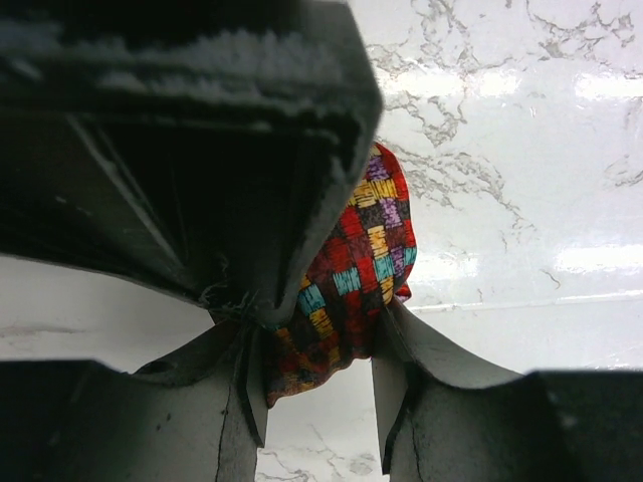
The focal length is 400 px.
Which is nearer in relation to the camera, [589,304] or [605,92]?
[605,92]

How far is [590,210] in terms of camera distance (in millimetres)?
179

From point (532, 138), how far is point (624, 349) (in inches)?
4.77

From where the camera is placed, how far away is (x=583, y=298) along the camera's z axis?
18.8 cm

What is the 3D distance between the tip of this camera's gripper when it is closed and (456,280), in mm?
67

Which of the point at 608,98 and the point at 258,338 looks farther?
the point at 608,98

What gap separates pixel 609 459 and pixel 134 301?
0.167 meters

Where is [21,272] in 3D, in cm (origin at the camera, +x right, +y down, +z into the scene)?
(-12.1, 1.2, 15.4)

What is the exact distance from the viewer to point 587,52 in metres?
0.163

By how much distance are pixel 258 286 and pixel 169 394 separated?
1.56 inches

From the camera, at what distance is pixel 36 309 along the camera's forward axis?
15.8 cm

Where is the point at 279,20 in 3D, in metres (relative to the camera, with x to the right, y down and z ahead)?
(-0.005, -0.022, 0.039)

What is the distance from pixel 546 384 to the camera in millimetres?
34

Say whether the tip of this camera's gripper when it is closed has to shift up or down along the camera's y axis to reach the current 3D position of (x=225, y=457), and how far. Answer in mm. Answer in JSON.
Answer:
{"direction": "down", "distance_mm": 20}

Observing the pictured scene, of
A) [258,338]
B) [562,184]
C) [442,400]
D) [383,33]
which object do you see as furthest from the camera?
[562,184]

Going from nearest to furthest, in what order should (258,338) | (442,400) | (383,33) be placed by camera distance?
(442,400), (258,338), (383,33)

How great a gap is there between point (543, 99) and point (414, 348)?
0.136 meters

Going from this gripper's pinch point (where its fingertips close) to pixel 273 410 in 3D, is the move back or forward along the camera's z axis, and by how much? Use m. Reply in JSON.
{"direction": "forward", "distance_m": 0.032}

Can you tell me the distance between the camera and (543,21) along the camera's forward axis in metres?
0.158

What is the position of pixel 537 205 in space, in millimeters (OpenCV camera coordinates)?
(94, -17, 175)

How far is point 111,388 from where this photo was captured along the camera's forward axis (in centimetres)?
3.8

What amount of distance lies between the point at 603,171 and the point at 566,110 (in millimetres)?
34

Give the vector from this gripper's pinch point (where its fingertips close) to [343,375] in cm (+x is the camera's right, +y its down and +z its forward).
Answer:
(0.9, 4.2, 3.2)

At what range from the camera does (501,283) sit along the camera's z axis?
0.595 feet

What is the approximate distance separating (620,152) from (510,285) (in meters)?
0.076

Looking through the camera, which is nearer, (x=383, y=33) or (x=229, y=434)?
(x=229, y=434)

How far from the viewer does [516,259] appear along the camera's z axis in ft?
0.589
